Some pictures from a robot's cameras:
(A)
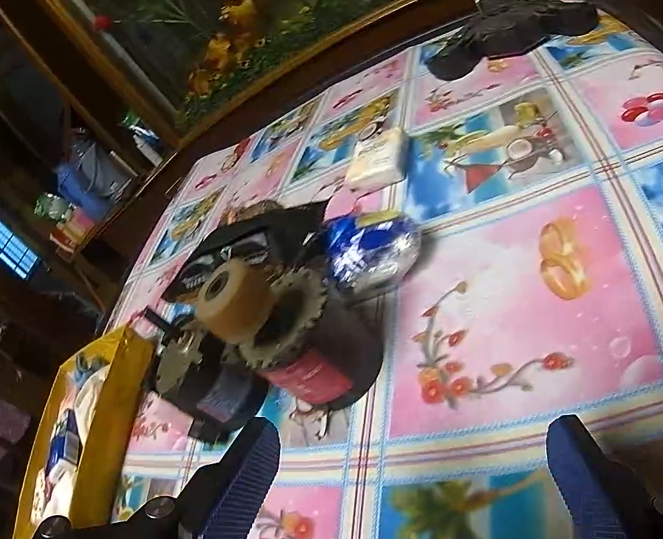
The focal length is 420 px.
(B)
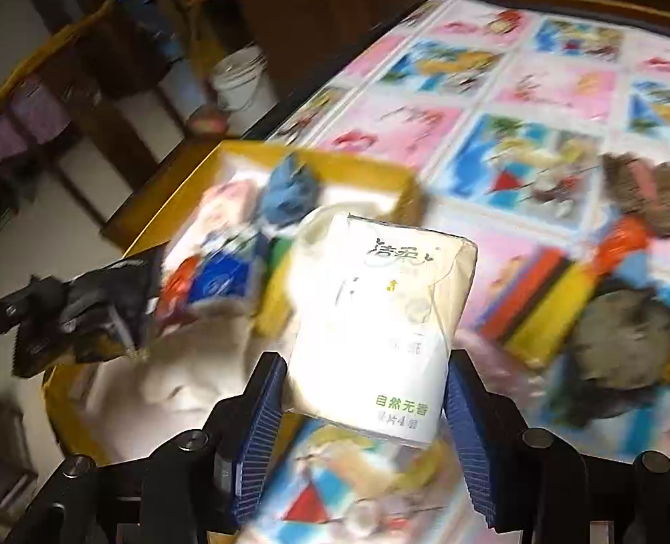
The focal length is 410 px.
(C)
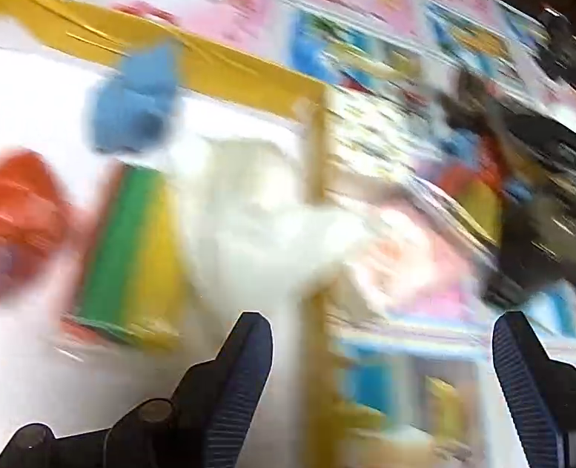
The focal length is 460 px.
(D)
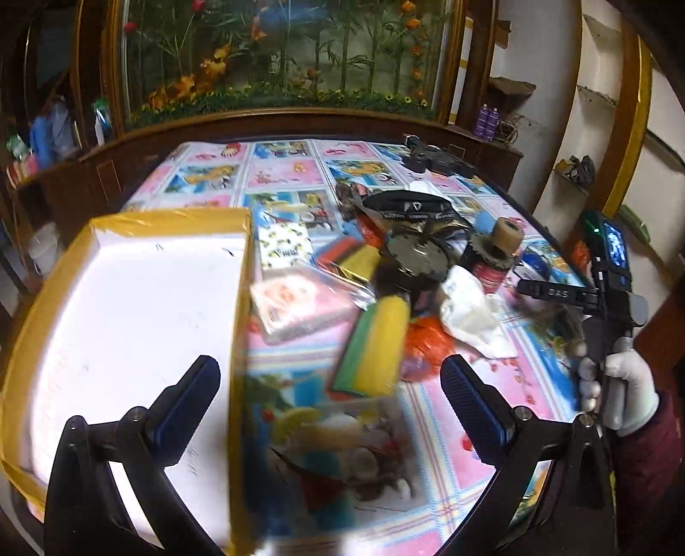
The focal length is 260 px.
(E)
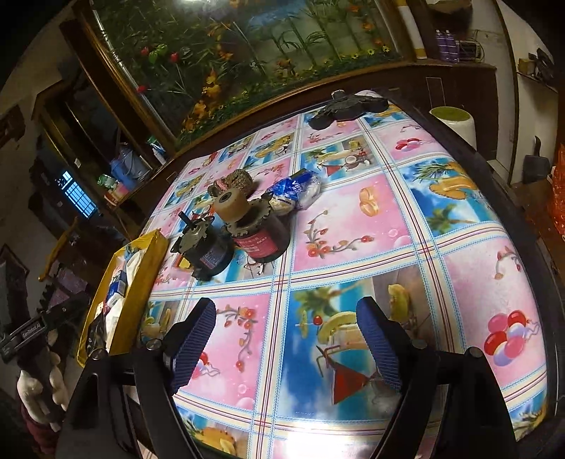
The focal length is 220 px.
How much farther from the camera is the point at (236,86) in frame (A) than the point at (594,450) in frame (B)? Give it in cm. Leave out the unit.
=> 120.6
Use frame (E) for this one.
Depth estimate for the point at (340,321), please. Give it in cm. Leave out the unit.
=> 17.8
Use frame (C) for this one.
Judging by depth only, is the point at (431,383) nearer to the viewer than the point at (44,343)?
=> no
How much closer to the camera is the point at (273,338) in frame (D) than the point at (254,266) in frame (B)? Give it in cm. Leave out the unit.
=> 13.7
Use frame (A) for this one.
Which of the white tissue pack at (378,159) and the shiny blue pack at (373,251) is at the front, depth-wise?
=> shiny blue pack
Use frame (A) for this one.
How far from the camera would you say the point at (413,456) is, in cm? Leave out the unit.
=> 17.6
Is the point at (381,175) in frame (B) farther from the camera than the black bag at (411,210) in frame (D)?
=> yes
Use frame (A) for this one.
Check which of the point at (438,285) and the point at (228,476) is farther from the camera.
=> point at (438,285)
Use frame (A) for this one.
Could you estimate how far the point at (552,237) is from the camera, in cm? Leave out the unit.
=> 20.4
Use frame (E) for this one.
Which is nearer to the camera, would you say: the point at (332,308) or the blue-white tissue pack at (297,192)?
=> point at (332,308)
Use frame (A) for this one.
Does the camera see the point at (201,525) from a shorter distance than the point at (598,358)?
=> yes
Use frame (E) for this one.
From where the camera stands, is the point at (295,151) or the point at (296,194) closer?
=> point at (296,194)
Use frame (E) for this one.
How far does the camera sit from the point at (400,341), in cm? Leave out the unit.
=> 7.1
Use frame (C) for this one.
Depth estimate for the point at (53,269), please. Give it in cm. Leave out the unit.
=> 17.5
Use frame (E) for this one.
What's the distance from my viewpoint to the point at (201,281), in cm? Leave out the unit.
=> 30.6
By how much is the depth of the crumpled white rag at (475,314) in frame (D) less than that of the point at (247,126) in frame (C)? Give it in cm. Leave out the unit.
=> 6.3
